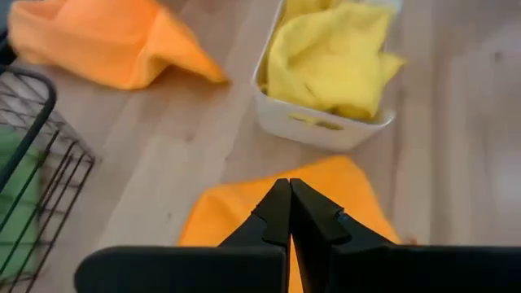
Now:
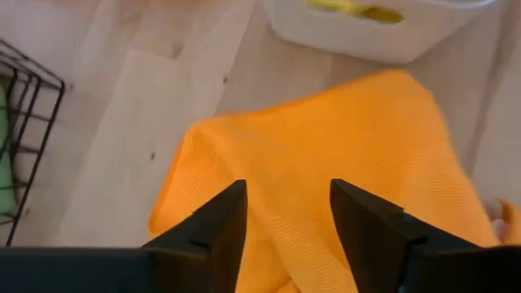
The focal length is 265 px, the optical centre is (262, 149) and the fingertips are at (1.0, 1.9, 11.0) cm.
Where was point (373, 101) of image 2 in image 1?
[329, 175]
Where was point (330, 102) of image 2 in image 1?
[302, 176]
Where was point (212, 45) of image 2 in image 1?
[216, 134]
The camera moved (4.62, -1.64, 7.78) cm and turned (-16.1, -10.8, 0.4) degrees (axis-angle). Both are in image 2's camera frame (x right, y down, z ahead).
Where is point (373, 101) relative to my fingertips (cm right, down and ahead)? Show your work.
In image 1: (329, 175)
Lens distortion: small
Corrected for the turn = (329, 175) rotated by (16.1, 10.8, -0.4) degrees = (387, 98)
Parallax in x = 387 - 373 = 14 px
Pixels from centre = 387 - 262 = 125 px
Depth = (focal length · move right - pixels from centre · move ahead) / parallax = (265 · 4.62 - 125 · 7.78) / 14 = (1224.3 - 972.5) / 14 = 251.8 / 14 = 18.0 cm
Right of the camera = (x - centre x) · depth / focal length = (373 - 262) · 18.0 / 265 = 7.5 cm
Down from the camera = (y - centre y) · depth / focal length = (101 - 149) · 18.0 / 265 = -3.3 cm
From the fingertips = (right, down, depth) - fingertips = (7.5, -3.3, 18.0) - (1.0, 1.9, 11.0) = (6.5, -5.2, 7.0) cm
Would the fingertips close on that exact spot? no
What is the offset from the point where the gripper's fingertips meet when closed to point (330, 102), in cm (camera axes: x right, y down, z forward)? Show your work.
In image 1: (302, 176)
Lens distortion: small
Corrected for the turn = (302, 176) rotated by (16.1, 10.8, -0.4) degrees = (356, 100)
Parallax in x = 356 - 330 = 26 px
Pixels from centre = 356 - 262 = 94 px
Depth = (focal length · move right - pixels from centre · move ahead) / parallax = (265 · 4.62 - 94 · 7.78) / 26 = (1224.3 - 731.32) / 26 = 492.98 / 26 = 19.0 cm
Right of the camera = (x - centre x) · depth / focal length = (330 - 262) · 19.0 / 265 = 4.9 cm
Down from the camera = (y - centre y) · depth / focal length = (102 - 149) · 19.0 / 265 = -3.4 cm
From the fingertips = (right, down, depth) - fingertips = (4.9, -3.4, 19.0) - (1.0, 1.9, 11.0) = (3.9, -5.3, 8.0) cm
Would the fingertips close on that exact spot? no
